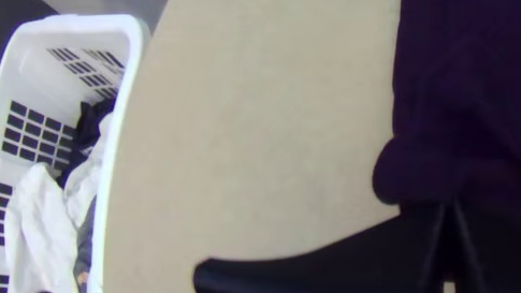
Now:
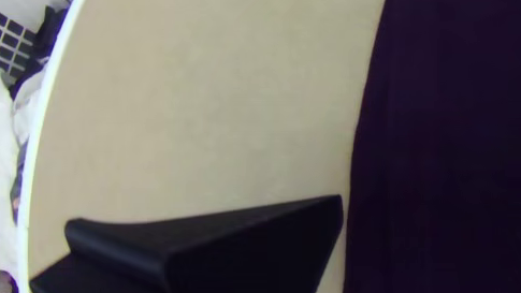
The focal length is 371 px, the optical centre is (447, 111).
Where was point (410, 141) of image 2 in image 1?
[435, 141]
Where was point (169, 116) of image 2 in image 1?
[232, 161]
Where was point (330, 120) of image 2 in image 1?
[368, 139]
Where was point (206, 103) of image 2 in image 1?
[263, 145]
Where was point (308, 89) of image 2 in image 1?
[346, 118]
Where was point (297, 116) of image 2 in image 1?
[341, 140]
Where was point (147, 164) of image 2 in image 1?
[218, 205]
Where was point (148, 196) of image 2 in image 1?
[222, 231]
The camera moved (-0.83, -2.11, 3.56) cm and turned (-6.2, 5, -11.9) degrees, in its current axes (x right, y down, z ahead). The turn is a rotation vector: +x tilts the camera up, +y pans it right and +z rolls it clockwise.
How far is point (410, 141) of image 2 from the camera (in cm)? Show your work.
In image 1: (435, 141)
Lens distortion: small
Corrected for the turn = (435, 141) rotated by (6.2, -5, 11.9) degrees = (401, 95)
Disparity in y = 95 - 141 = -46 px
Pixels from centre = 95 - 111 = -16 px
Depth = (focal length * move down - pixels from centre * move ahead) / disparity = (371 * (-2.11) - (-16) * 3.56) / (-46) = (-782.81 - (-56.96)) / (-46) = -725.85 / (-46) = 15.8 cm
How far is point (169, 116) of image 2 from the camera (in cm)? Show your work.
In image 1: (232, 161)
Lens distortion: too large to triangulate
Depth by eye ≈ 14.4 cm
